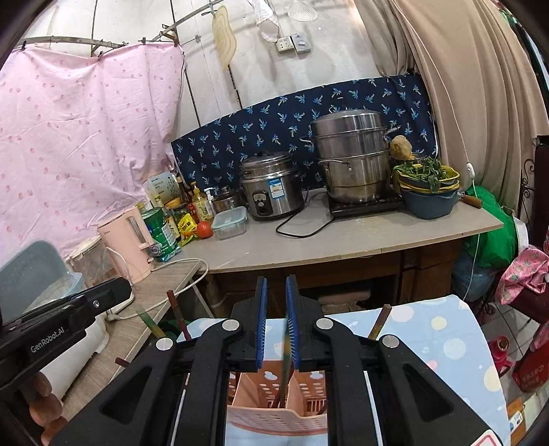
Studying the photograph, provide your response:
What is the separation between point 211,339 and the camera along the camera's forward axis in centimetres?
6.6

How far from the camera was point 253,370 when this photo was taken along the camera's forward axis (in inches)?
2.46

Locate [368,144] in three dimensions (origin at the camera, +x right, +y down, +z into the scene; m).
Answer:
(0.309, -0.261, 0.625)

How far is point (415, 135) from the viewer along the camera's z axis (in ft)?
2.59

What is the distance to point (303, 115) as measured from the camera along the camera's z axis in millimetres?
947

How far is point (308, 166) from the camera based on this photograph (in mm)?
1070

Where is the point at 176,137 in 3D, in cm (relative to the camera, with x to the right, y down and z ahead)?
(-61.2, -54.1, 117.1)

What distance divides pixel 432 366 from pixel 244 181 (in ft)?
2.86

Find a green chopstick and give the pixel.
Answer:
(284, 357)

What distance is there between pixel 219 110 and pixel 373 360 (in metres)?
1.32

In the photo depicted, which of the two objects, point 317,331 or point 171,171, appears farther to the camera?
point 171,171

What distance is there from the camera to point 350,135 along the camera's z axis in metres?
0.62

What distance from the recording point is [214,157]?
1140 millimetres

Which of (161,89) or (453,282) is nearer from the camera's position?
(453,282)

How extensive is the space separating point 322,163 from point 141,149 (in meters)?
0.89

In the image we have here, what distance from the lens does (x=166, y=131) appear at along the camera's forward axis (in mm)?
1045

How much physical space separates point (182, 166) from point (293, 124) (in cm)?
70.6

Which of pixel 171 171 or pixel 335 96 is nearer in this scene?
pixel 335 96
